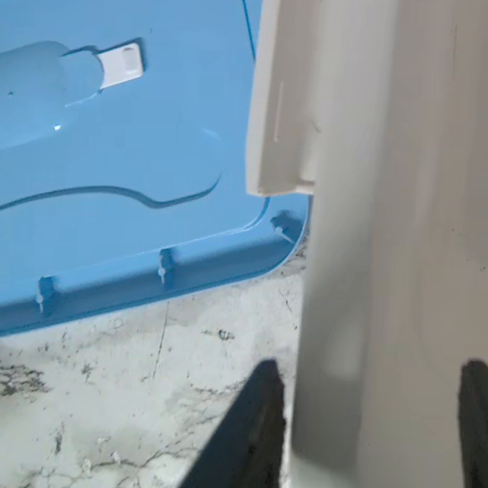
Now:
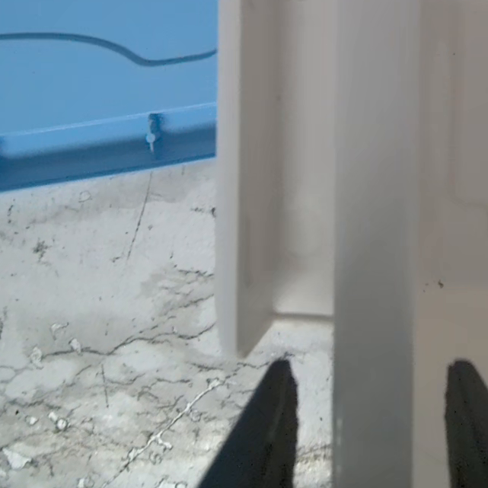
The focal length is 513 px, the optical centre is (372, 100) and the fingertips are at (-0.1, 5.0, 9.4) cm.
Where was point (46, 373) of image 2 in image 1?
[95, 482]
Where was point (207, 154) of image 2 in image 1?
[212, 283]
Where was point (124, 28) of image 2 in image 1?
[140, 176]
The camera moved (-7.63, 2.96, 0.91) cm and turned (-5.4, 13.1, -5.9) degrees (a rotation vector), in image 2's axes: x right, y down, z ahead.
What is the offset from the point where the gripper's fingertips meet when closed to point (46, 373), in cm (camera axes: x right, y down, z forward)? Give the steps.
In image 1: (95, 482)
Lens distortion: small
Corrected for the turn = (95, 482) rotated by (5.4, -13.1, 5.9) degrees = (-97, 430)
Disparity in x = -97 - 46 = -143 px
Pixels from centre = -97 - 372 = -469 px
Depth = (focal length * move right - pixels from centre * move ahead) / disparity = (513 * (-7.63) - (-469) * 0.91) / (-143) = (-3914.19 - (-426.79)) / (-143) = -3487.4 / (-143) = 24.4 cm
Right of the camera ≈ -15.5 cm
Down from the camera ≈ 12.3 cm
From the fingertips = (right, down, depth) - fingertips = (-15.5, 12.3, 24.4) - (-0.1, 5.0, 9.4) = (-15.4, 7.3, 15.0) cm
Between the fingers? no
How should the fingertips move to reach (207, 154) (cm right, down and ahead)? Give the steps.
In image 1: (212, 283)
Lens distortion: small
Corrected for the turn = (212, 283) rotated by (5.4, -13.1, 5.9) degrees = (60, 222)
Disparity in x = 60 - 207 = -147 px
Pixels from centre = 60 - 372 = -312 px
Depth = (focal length * move right - pixels from centre * move ahead) / disparity = (513 * (-7.63) - (-312) * 0.91) / (-147) = (-3914.19 - (-283.92)) / (-147) = -3630.27 / (-147) = 24.7 cm
Right of the camera = (x - centre x) * depth / focal length = (207 - 372) * 24.7 / 513 = -7.9 cm
Down from the camera = (y - centre y) * depth / focal length = (154 - 100) * 24.7 / 513 = 2.6 cm
From the fingertips = (right, down, depth) - fingertips = (-7.9, 2.6, 24.7) - (-0.1, 5.0, 9.4) = (-7.8, -2.4, 15.3) cm
Between the fingers? no
